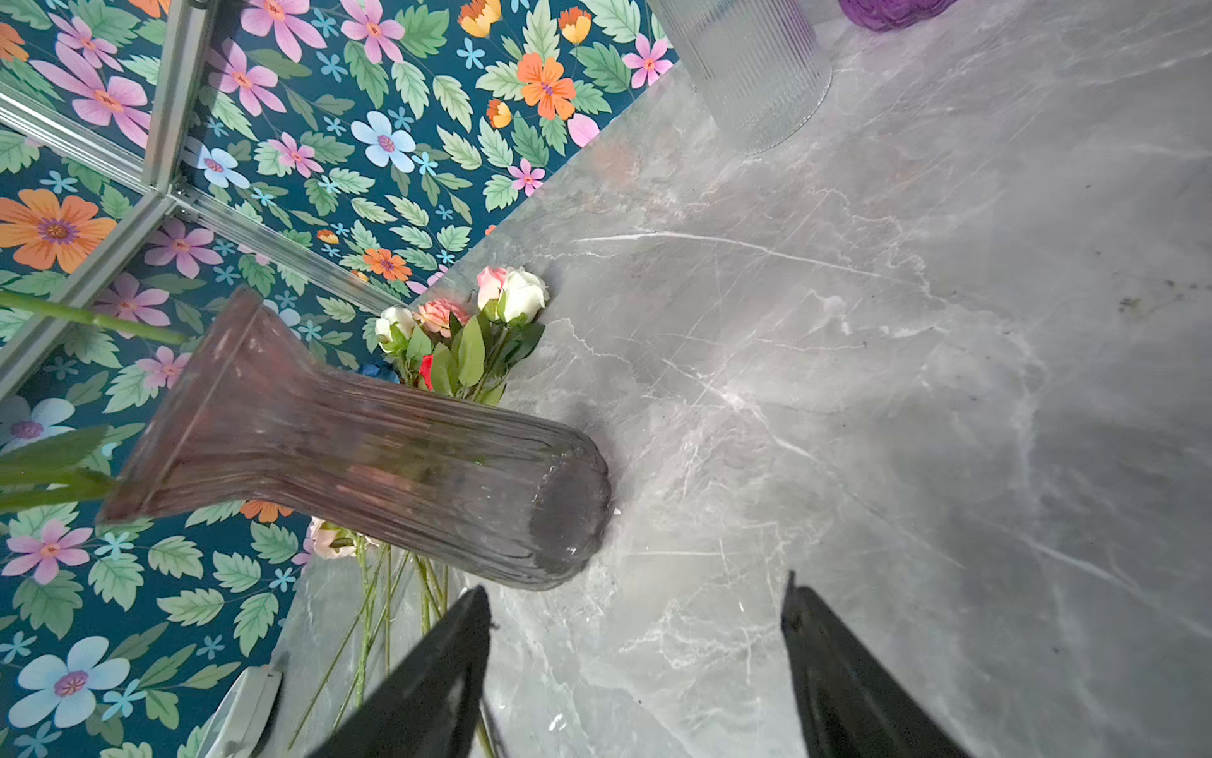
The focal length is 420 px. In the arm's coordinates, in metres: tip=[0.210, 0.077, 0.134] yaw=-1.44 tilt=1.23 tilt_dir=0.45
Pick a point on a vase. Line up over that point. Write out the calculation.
Vase: pixel (477, 485)
Where the gripper would land: (840, 649)
Offset right in the picture: about -0.139 m
Offset up in the picture: about 0.076 m
Picture right, in the arm's axes = (cos(yaw), sin(yaw)) = (cos(-1.44), sin(-1.44)) = (0.130, -0.991)
Picture up, in the arm's axes = (-sin(yaw), cos(yaw)) = (0.991, 0.130)
Move = offset right * picture right + offset up * picture up = -0.139 * (0.130, -0.991) + 0.076 * (0.991, 0.130) = (0.057, 0.148) m
Goal = tip + move = (0.210, 0.077) + (0.057, 0.148) = (0.267, 0.225) m
Length of the move = sqrt(0.057^2 + 0.148^2) = 0.159 m
Already lined up (within 0.02 m)? 0.159 >= 0.02, so no
